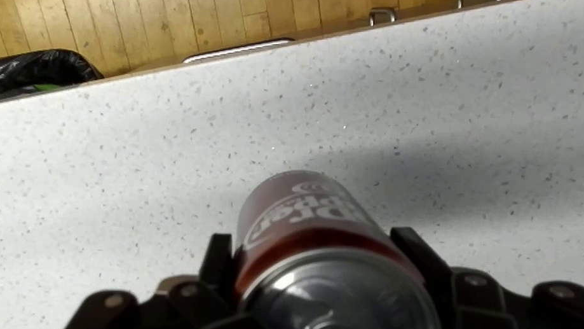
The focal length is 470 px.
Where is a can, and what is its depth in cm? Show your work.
Location: (329, 284)
Edge pixels: (237, 264), (413, 264)
Size in the image = 413 - 237 = 176 px
Actual size: about 4.6 cm
Distance from the camera = focal length * actual size / size in the image = 470 * 4.6 / 176 = 12.3 cm
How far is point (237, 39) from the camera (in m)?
1.061
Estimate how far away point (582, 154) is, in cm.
30.2
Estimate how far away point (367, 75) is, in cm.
28.6
